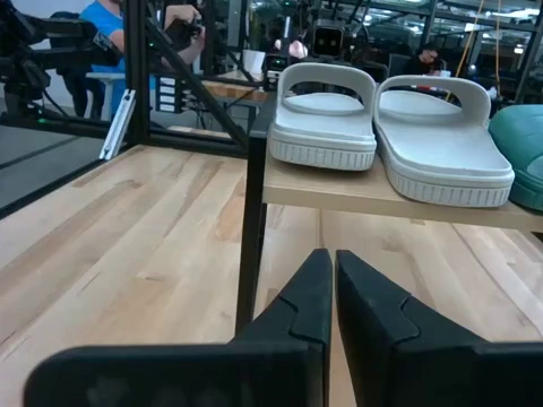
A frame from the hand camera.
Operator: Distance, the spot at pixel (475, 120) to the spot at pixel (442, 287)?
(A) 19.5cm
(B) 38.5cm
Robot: A
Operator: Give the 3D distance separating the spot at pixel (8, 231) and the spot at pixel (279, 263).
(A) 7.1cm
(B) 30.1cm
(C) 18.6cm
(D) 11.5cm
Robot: B
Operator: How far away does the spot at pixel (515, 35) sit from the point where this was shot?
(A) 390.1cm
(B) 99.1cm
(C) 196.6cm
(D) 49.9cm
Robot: A
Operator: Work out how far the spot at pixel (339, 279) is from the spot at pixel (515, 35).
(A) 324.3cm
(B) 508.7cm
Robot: B
